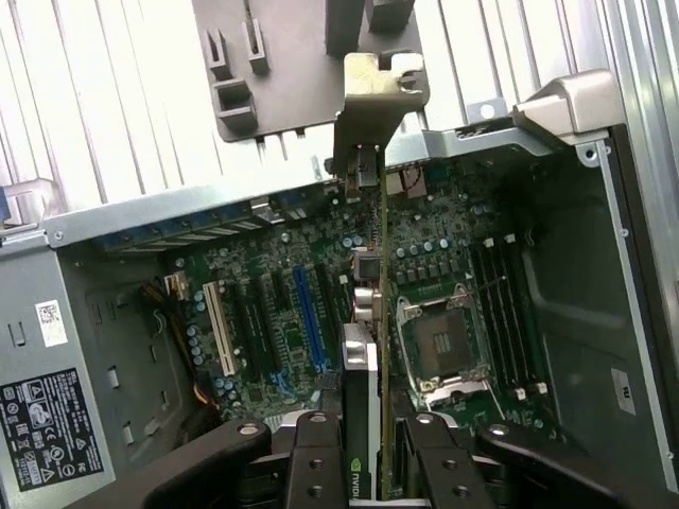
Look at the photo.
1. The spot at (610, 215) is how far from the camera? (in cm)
~24.7 centimetres
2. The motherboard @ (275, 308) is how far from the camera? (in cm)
~38.7 centimetres
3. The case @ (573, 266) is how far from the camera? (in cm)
~31.6 centimetres
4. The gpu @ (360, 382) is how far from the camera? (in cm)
~13.0 centimetres
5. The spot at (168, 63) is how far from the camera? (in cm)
~40.1 centimetres
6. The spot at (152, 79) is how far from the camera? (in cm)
~40.1 centimetres
